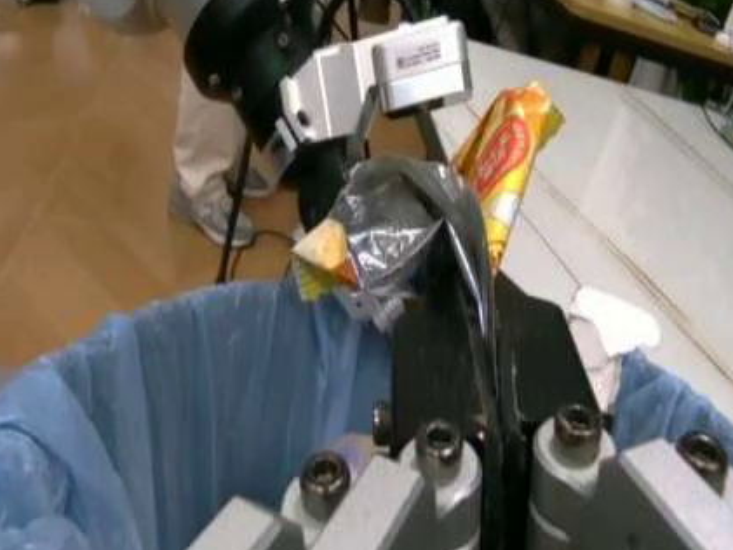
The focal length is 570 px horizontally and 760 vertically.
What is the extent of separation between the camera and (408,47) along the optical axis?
0.258 m

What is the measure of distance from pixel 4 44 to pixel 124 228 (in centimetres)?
101.5

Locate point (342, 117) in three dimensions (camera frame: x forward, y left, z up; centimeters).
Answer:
(26.9, 1.1, 5.6)

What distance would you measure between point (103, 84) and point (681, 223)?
79.93 inches

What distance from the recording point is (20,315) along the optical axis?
4.291ft

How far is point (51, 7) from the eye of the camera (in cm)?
243.9

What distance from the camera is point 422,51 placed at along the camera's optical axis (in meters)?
0.260

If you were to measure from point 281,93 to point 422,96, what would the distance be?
0.234ft

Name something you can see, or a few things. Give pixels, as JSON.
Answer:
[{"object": "bin", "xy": [117, 441]}]

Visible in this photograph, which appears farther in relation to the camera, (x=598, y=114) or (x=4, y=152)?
(x=4, y=152)

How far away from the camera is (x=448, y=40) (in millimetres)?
260

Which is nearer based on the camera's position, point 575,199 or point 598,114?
point 575,199

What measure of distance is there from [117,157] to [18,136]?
11.02 inches

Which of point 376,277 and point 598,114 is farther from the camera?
point 598,114

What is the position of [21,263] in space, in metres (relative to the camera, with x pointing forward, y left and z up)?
(1.414, 0.829, 0.020)

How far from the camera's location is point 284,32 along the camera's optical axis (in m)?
0.292

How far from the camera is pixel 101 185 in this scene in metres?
1.702

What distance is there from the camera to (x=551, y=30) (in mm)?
1702
